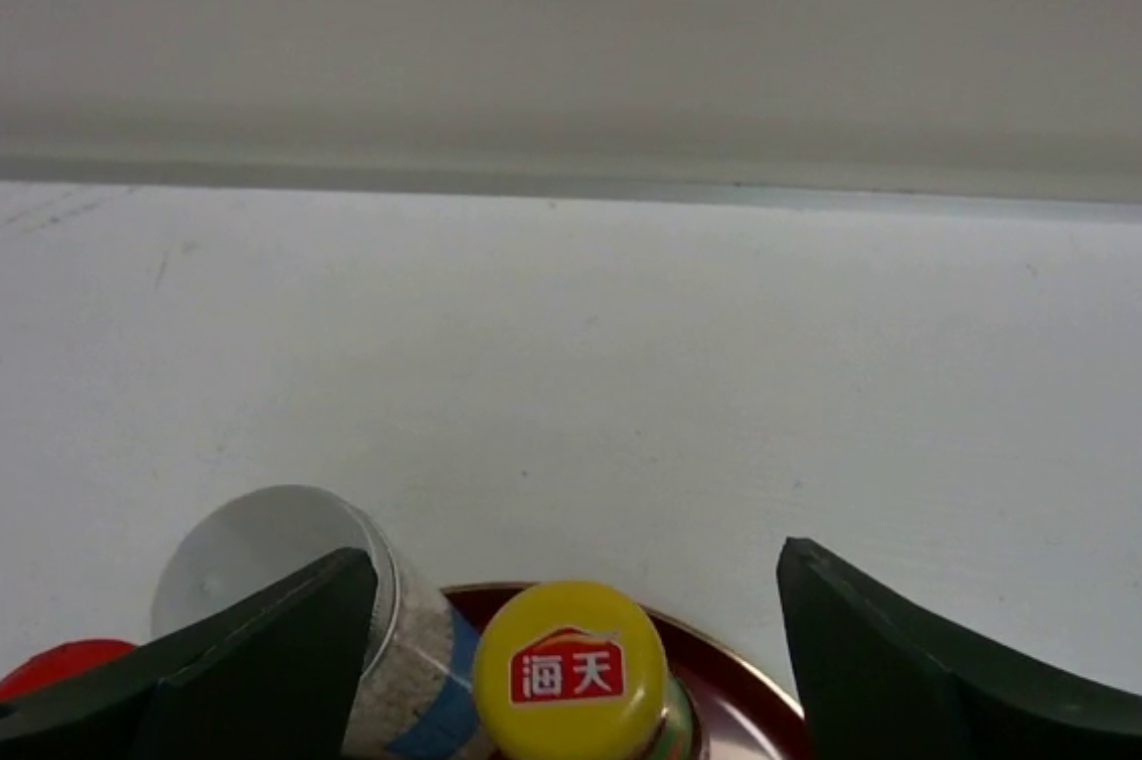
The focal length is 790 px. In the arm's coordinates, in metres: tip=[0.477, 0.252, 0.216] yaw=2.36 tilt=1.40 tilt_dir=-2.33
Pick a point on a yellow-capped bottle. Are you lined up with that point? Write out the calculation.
Yellow-capped bottle: at (582, 702)
Spot straight below the gripper: (647, 746)
Gap right in the picture ≈ 0.003 m
Gap up in the picture ≈ -0.028 m, ignoring height (the point only appears above the landing spot because of the viewpoint)
Picture right, in the arm's axes = (cos(yaw), sin(yaw)) = (cos(2.36), sin(2.36)) = (-0.710, 0.704)
Picture up, in the arm's axes = (-sin(yaw), cos(yaw)) = (-0.704, -0.710)
Move = gap right · picture right + gap up · picture up = 0.003 · (-0.710, 0.704) + (-0.028) · (-0.704, -0.710) = (0.018, 0.022) m
Target = tip + move = (0.477, 0.252) + (0.018, 0.022) = (0.495, 0.274) m
Length of the move = √(0.018² + 0.022²) = 0.028 m
Lined up (within 0.02 m)? 0.028 ≥ 0.02, so no
